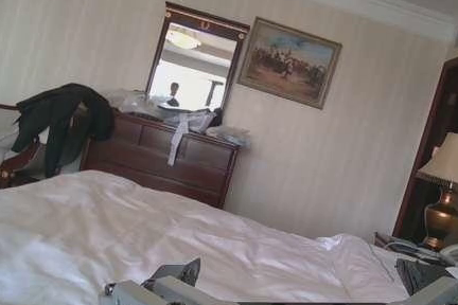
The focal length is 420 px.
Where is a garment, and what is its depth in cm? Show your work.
Position in the image: (49, 109)
Edge pixels: (38, 94), (78, 153)
Size in pixels = sqrt((78 - 38)^2 + (153 - 94)^2) = 71 px
True size: about 50.2 cm
Depth = focal length * true size / size in pixels = 420 * 50.2 / 71 = 297.0 cm
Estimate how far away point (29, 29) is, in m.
3.630
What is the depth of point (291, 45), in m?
3.745
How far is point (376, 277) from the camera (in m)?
1.240
